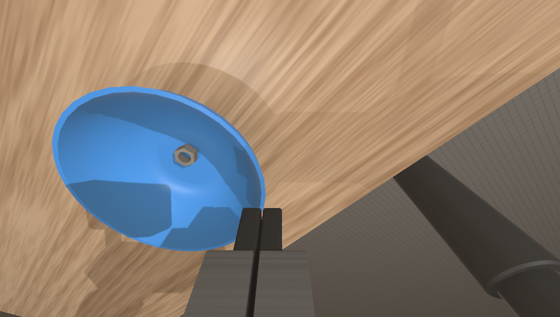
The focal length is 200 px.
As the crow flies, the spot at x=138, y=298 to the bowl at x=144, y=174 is 11 in.
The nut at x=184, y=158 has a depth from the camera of 7 in.
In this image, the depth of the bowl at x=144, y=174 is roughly 7 in.
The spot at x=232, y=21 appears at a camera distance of 5 in.
